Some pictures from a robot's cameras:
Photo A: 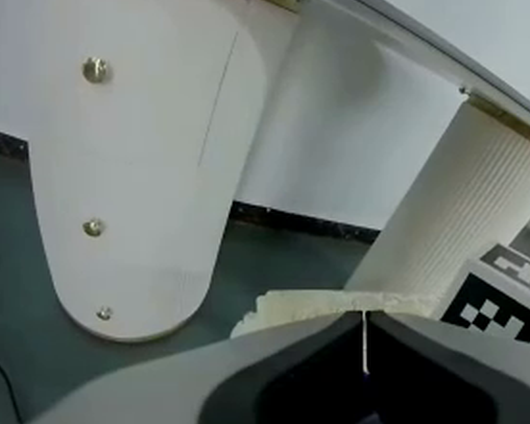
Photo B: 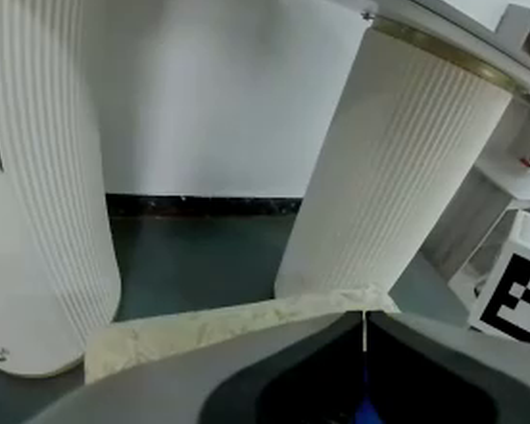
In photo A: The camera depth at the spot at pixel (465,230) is 51.7 centimeters.
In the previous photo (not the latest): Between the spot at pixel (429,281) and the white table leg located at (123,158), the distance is 65.2 centimeters.
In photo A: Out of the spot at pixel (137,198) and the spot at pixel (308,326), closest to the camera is the spot at pixel (308,326).
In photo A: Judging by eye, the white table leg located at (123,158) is 37.2 centimeters from the camera.
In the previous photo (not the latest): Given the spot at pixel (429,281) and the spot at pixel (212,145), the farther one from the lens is the spot at pixel (429,281).
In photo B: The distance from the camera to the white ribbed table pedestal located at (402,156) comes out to 41.2 centimeters.
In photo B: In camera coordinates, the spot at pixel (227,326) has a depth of 28.0 centimeters.
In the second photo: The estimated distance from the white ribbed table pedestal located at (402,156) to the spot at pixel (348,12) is 50.1 centimeters.
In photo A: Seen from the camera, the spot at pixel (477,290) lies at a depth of 14.1 centimeters.
